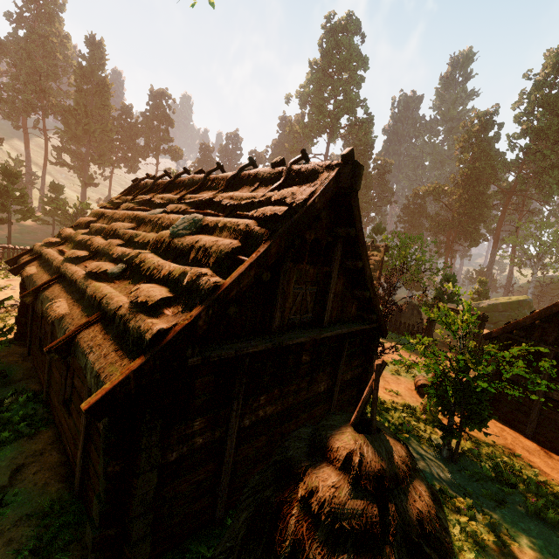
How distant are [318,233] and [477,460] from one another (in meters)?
9.30

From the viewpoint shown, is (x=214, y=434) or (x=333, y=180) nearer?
(x=214, y=434)

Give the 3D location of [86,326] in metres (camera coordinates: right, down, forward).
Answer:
(-3.49, 0.84, 5.04)

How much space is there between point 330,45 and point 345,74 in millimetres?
9837

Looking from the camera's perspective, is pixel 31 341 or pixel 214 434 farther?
pixel 31 341

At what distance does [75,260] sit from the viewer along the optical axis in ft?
27.8

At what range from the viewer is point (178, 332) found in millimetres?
4062

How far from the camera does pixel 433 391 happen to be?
7742mm

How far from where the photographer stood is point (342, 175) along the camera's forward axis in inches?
245

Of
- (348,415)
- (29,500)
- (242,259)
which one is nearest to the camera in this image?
(348,415)

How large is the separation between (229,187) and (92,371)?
235 inches

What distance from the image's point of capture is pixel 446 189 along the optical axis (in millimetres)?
57594

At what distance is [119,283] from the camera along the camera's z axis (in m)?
6.09

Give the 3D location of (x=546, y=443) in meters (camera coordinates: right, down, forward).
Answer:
(10.08, 6.18, 10.55)

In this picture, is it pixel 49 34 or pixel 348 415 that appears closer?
pixel 348 415

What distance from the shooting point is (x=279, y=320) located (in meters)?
6.32

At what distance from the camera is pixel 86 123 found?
49.9 m

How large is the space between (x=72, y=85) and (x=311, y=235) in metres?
74.8

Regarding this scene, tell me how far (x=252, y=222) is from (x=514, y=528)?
9654 millimetres

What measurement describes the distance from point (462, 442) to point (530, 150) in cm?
5518

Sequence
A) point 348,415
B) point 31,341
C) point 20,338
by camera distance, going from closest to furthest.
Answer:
point 348,415
point 31,341
point 20,338

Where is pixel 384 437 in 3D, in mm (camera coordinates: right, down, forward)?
(1292, 1936, 3432)

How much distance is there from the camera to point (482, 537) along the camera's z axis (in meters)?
6.35
